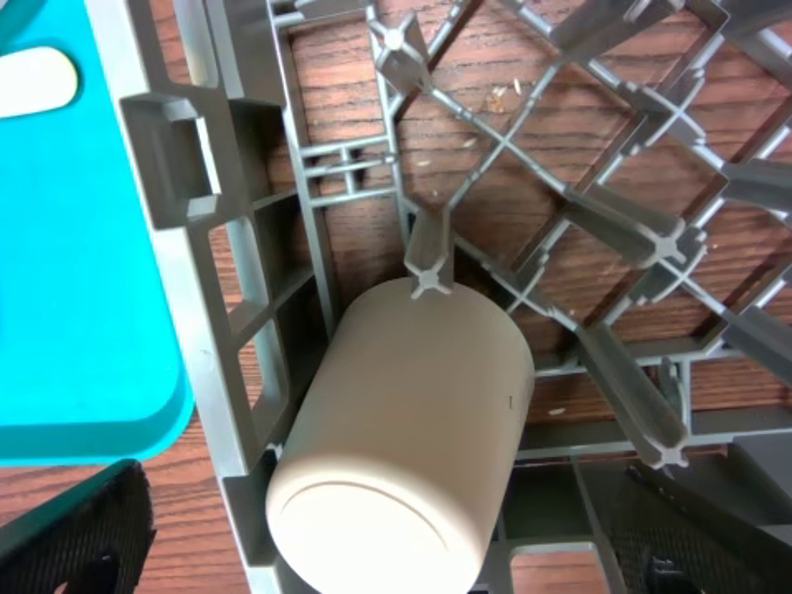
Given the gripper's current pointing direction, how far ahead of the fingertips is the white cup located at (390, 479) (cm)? about 2.3 centimetres
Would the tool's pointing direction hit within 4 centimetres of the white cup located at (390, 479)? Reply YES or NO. YES
